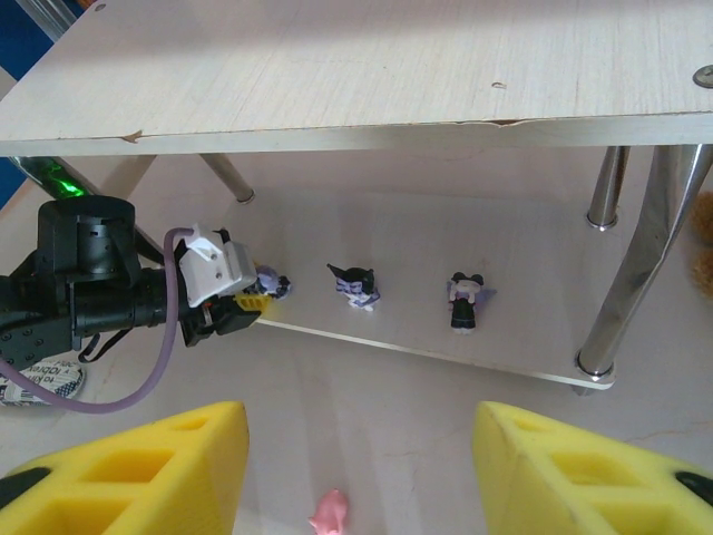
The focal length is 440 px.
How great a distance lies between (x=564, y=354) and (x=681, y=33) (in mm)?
285

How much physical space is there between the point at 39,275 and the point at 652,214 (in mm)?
428

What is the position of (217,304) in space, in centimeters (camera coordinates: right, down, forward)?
(-13.3, 3.7, 42.7)

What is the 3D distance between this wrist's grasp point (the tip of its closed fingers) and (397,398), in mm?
413

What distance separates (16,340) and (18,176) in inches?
21.22

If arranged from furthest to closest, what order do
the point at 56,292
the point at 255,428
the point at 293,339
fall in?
the point at 293,339 → the point at 255,428 → the point at 56,292

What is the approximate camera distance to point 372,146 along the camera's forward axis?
0.22 meters

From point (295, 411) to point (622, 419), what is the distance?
1.120 ft

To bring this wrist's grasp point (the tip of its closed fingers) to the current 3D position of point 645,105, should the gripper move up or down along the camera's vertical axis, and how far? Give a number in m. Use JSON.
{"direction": "up", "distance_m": 0.096}

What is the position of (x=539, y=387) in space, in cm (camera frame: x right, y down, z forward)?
(19.2, 12.4, 45.0)

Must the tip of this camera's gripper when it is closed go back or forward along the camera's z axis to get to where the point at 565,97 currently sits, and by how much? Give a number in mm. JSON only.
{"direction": "forward", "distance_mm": 88}

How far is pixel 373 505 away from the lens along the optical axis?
1.439 feet

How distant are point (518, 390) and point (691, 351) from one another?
0.17 m

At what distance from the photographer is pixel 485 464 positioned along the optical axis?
87 millimetres

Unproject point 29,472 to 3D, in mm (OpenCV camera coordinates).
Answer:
(-48, 30, 64)

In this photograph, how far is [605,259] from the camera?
17.04 inches

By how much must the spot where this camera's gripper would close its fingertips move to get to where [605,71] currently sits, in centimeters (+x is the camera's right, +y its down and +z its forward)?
(10.4, -11.6, 8.8)

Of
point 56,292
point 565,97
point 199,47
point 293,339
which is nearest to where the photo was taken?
point 565,97

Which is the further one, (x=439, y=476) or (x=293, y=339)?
(x=293, y=339)

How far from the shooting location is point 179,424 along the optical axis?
0.08 meters

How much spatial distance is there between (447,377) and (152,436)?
0.44m

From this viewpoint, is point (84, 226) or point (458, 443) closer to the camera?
point (84, 226)

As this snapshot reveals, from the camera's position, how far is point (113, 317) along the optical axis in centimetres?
37.3

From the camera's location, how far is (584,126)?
0.579 ft

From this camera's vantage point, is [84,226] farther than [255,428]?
No

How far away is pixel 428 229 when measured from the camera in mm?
517

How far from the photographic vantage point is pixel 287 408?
521mm
